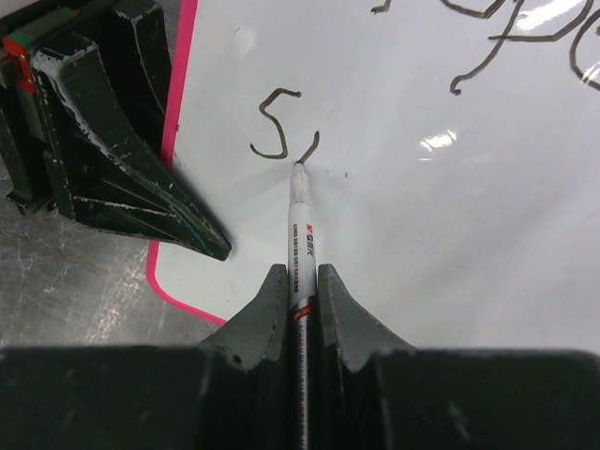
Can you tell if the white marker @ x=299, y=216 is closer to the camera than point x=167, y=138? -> Yep
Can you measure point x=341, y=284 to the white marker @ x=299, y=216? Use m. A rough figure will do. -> I get 0.05 m.
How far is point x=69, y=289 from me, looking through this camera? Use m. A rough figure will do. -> 0.29 m.
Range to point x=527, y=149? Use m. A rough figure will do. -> I'd estimate 0.16 m.
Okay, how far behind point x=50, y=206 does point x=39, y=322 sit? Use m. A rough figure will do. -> 0.08 m behind.
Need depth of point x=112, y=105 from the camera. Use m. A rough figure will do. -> It's about 0.17 m away.
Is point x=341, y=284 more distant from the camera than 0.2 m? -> Nope
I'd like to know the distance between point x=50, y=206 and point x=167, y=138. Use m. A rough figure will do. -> Just about 0.07 m.
